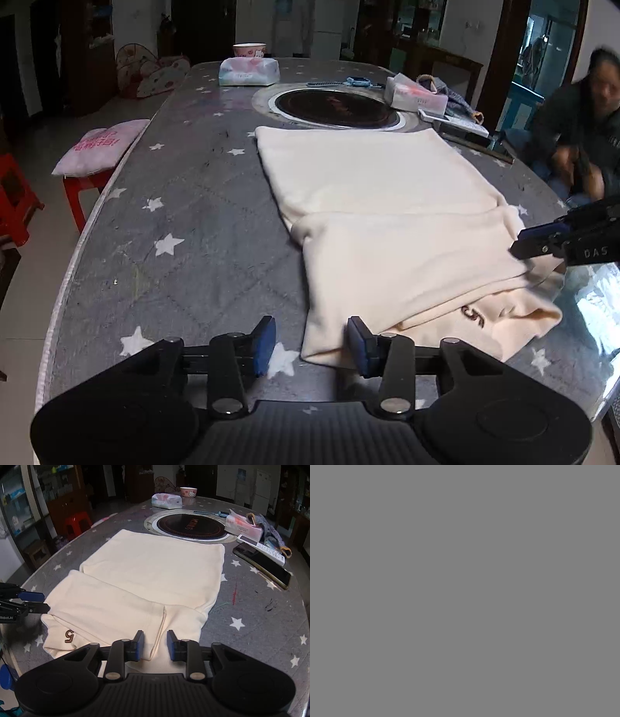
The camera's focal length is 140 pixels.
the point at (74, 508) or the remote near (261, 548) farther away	The point at (74, 508)
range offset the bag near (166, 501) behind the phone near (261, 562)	0.246m
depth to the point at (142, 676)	0.055m
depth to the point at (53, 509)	1.258m
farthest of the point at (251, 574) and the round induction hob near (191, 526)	The round induction hob near (191, 526)
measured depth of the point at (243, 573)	0.251m
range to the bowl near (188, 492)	0.699m
